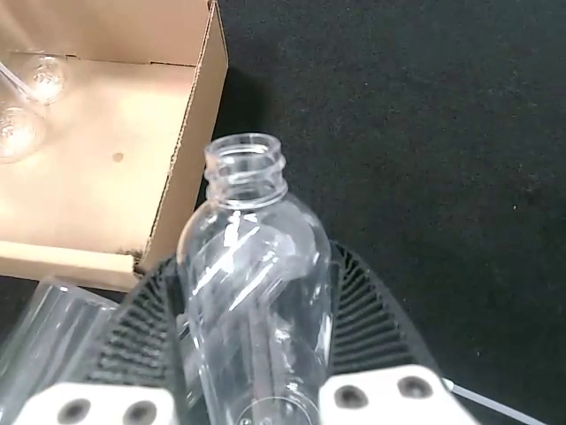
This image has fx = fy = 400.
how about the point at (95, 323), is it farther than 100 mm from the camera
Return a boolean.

True

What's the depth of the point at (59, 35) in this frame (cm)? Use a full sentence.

From where the picture was taken, the point at (59, 35) is about 24.0 cm away.

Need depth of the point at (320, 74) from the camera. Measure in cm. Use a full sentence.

The distance between the lens and the point at (320, 74) is 24.1 cm.

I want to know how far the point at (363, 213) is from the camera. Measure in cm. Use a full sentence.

From the lens, the point at (363, 213) is about 20.5 cm away.

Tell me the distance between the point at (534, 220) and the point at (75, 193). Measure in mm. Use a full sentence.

The vector from the point at (534, 220) to the point at (75, 193) has a length of 239 mm.

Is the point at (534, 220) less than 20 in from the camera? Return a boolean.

True

